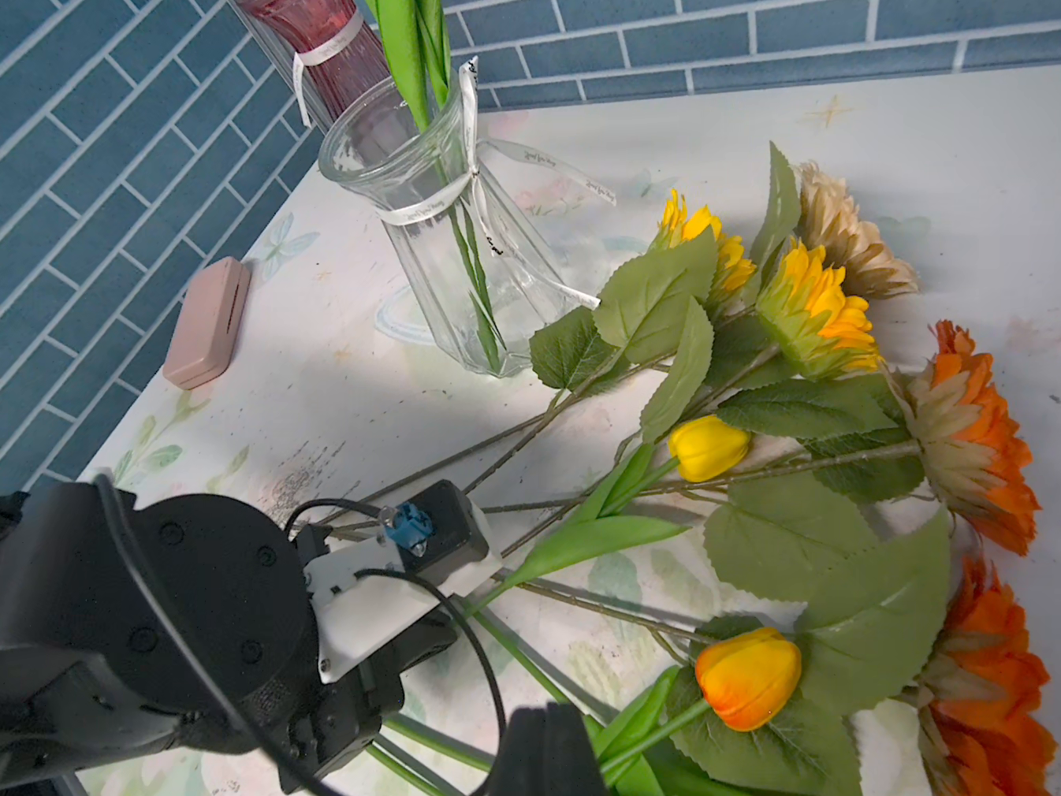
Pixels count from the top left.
Suppose the picture is shown in a mirror. Does the orange sunflower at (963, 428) then appear on the left?

yes

Which way does the orange sunflower travel if it's shoved inward, toward the photo's middle, right or left?

left

